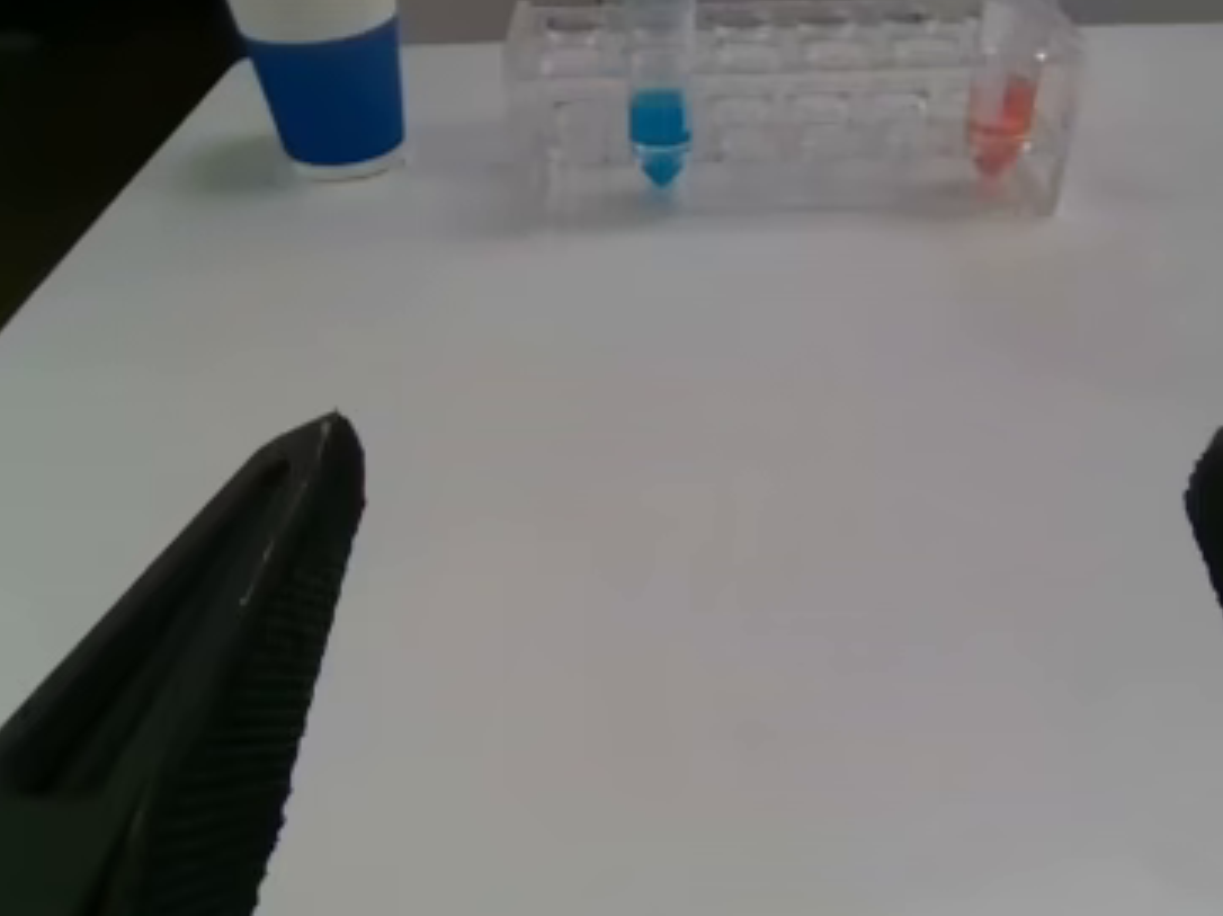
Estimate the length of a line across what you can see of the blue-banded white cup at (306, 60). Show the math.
Real size ≈ 6.3 cm
Endpoints: (254, 64), (395, 55)
Apparent size = √((395 − 254)² + (64 − 55)²) = 141 px
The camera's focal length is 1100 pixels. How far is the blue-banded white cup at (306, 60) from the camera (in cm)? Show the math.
Depth = focal length × real size / apparent size = 1100 × 6.3 / 141 = 49.1 cm
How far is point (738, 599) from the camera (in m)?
0.31
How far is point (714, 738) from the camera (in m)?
0.28
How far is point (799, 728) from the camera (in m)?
0.28
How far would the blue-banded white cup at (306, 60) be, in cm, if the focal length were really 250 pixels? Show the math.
Depth = focal length × real size / apparent size = 250 × 6.3 / 141 = 11.2 cm
